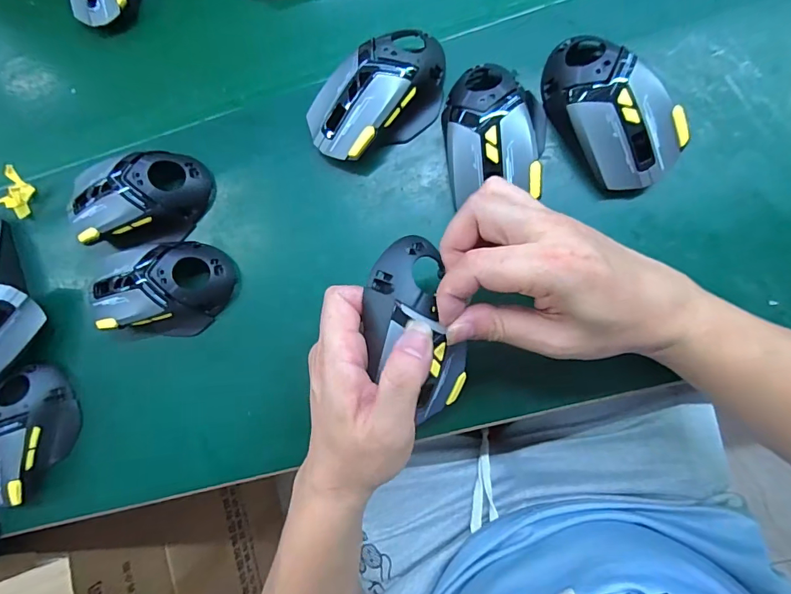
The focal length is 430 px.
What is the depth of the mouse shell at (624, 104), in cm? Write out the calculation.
Edge pixels: (560, 43), (660, 177)
Real size ≈ 11.9 cm
Apparent size = √((660 - 560)² + (177 - 43)²) = 167 px
Distance from the camera = focal length · real size / apparent size = 430 · 11.9 / 167 = 30.6 cm
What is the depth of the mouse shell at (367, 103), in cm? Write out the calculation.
Edge pixels: (308, 108), (440, 108)
Real size ≈ 10.2 cm
Apparent size = 440 - 308 = 132 px
Distance from the camera = focal length · real size / apparent size = 430 · 10.2 / 132 = 33.2 cm
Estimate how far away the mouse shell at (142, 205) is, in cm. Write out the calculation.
Edge pixels: (69, 209), (215, 186)
Real size ≈ 12.0 cm
Apparent size = √((215 - 69)² + (209 - 186)²) = 148 px
Distance from the camera = focal length · real size / apparent size = 430 · 12.0 / 148 = 34.9 cm
